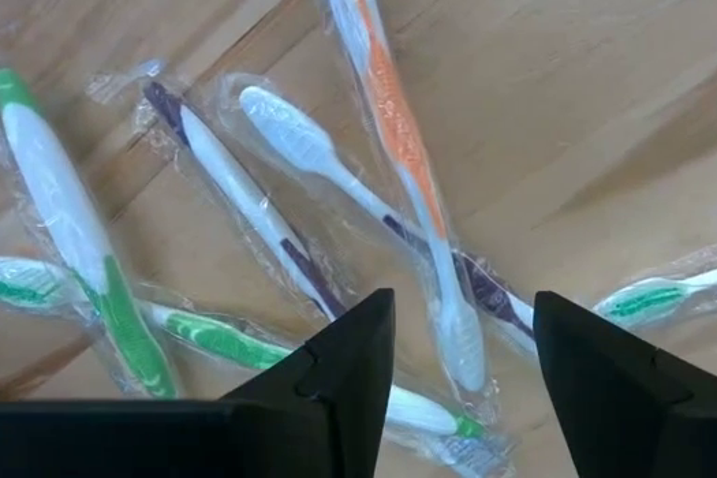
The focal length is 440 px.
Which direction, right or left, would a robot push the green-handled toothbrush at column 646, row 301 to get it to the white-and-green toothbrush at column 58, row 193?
left

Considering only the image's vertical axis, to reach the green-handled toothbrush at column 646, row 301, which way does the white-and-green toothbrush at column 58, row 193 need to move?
down

